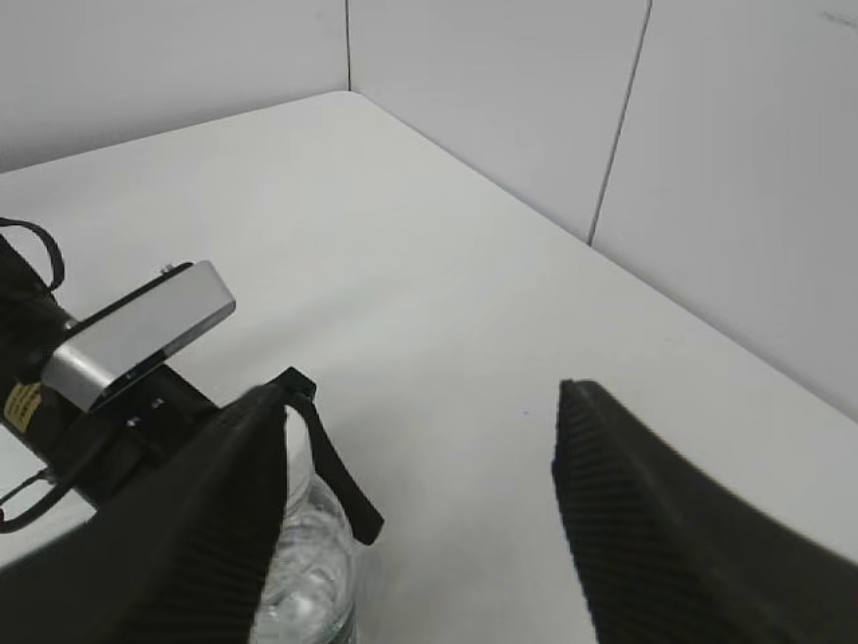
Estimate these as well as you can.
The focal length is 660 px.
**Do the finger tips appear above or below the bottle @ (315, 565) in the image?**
In the image, the finger tips are above the bottle @ (315, 565).

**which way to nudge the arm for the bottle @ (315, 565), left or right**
It's left for the bottle @ (315, 565).

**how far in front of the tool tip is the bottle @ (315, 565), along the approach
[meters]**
Approx. 0.075 m.

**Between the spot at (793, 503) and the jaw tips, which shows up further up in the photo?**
The jaw tips are further up in the photo.

